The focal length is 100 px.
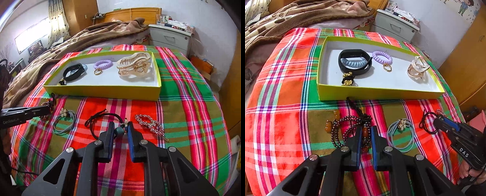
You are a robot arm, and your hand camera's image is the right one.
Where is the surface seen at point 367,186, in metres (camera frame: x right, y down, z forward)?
(0.002, 0.106, 0.089)

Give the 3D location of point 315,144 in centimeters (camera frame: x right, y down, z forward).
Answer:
(-5.9, 5.4, 10.1)

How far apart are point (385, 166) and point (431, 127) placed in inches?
6.36

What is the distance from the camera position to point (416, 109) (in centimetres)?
18.1

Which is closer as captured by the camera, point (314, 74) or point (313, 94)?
point (313, 94)

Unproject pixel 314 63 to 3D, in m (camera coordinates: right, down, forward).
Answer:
(-0.098, -0.068, 0.173)

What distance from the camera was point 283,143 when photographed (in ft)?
0.280

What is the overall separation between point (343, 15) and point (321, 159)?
2.138 feet

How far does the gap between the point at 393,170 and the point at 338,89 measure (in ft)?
0.335

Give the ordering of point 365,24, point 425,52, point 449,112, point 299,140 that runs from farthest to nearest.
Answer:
1. point 425,52
2. point 365,24
3. point 449,112
4. point 299,140

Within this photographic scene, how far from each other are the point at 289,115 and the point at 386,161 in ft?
0.410

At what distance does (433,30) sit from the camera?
0.878 m

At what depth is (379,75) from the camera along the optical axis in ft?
0.654

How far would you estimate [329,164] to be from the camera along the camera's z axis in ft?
0.192

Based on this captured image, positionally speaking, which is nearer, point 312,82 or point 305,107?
point 305,107

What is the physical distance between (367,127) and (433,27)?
1.464 meters

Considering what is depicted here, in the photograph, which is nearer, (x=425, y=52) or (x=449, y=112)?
(x=449, y=112)

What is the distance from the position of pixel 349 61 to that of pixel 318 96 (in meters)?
0.090

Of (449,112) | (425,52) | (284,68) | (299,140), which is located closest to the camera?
(299,140)

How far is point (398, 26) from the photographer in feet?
2.301

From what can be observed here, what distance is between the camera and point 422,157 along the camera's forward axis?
6.0 centimetres

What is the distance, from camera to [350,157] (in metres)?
0.071

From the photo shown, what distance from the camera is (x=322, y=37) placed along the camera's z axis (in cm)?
23.4
